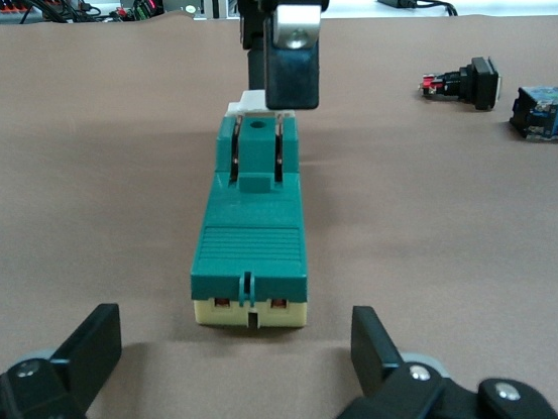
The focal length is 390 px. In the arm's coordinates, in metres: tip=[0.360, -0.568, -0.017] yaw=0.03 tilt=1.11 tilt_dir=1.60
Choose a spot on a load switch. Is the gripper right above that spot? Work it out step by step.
Load switch: pixel (251, 227)
Where the gripper would land: (234, 328)
Offset right in the image ≈ 0.008 m
Offset up in the image ≈ 0.022 m
Image right, in the arm's axes = (cos(yaw), sin(yaw)) = (cos(0.03), sin(0.03)) = (1.000, 0.030)
Image up, in the arm's axes = (-sin(yaw), cos(yaw)) = (-0.030, 1.000)
Move = offset right × image right + offset up × image up = 0.008 × (1.000, 0.030) + 0.022 × (-0.030, 1.000) = (0.007, 0.022) m
New position = tip + move = (0.360, -0.568) + (0.007, 0.022) = (0.367, -0.546) m
Length of the move = √(0.007² + 0.022²) = 0.023 m
Lined up (within 0.02 m)? 0.023 ≥ 0.02, so no
